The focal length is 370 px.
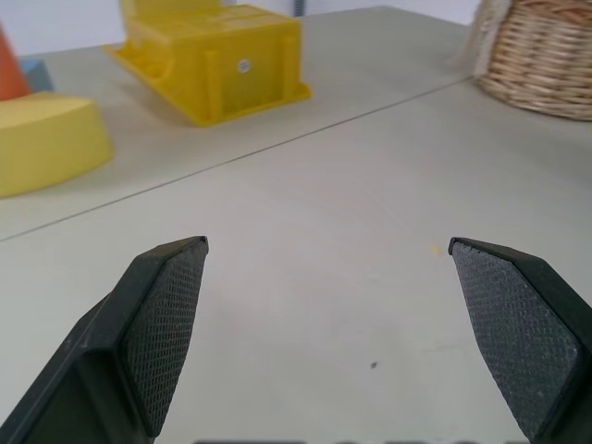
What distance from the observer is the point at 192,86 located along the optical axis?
0.32 meters

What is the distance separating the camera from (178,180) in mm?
279

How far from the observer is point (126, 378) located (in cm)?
6.0

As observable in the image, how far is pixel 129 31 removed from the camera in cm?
36.2

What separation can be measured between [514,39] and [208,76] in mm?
321

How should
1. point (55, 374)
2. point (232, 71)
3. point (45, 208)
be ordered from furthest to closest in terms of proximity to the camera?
point (232, 71), point (45, 208), point (55, 374)

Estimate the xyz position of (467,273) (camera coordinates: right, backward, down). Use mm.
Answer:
(45, -95, 13)

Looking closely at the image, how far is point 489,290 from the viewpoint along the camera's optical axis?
0.08 m

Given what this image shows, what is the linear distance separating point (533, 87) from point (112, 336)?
1.501ft

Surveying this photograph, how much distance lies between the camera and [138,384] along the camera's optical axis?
62mm

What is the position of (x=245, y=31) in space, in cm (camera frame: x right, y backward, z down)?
(-4.6, -33.0, -17.4)

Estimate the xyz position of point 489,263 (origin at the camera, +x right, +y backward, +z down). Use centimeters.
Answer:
(4.4, -8.3, 0.9)

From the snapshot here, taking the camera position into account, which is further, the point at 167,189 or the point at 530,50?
the point at 530,50

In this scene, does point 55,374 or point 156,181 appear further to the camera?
point 156,181

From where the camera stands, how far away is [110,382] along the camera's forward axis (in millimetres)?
59

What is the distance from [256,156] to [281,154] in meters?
0.02

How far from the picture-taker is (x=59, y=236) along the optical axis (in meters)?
0.23

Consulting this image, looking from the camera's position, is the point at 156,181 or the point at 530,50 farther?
the point at 530,50

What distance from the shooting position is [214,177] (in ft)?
0.93

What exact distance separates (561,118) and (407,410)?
1.289 feet

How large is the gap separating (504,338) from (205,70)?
1.048 ft

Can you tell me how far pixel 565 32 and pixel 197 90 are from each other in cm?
35.2

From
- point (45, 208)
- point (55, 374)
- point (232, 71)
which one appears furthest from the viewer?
point (232, 71)
